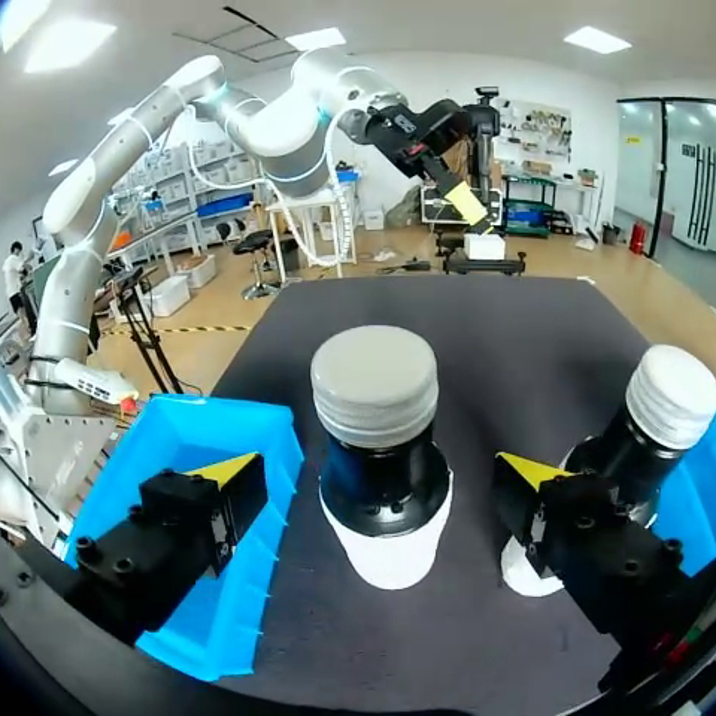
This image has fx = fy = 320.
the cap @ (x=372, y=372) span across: 4cm.
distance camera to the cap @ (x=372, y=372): 9cm.
